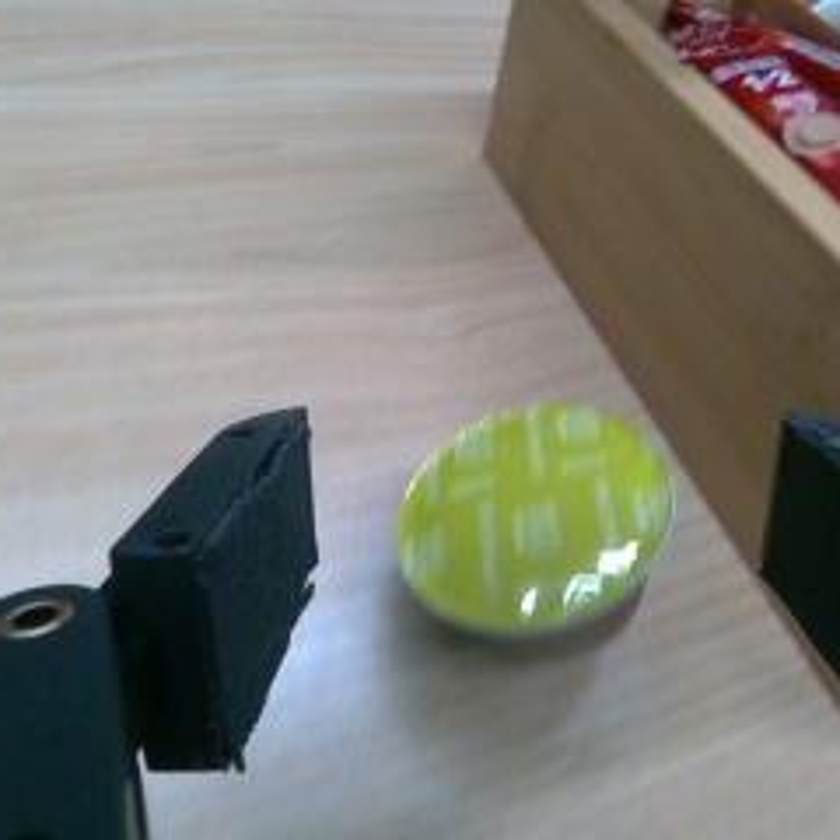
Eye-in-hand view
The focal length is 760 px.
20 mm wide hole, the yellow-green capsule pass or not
no
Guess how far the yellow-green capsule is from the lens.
~141 mm
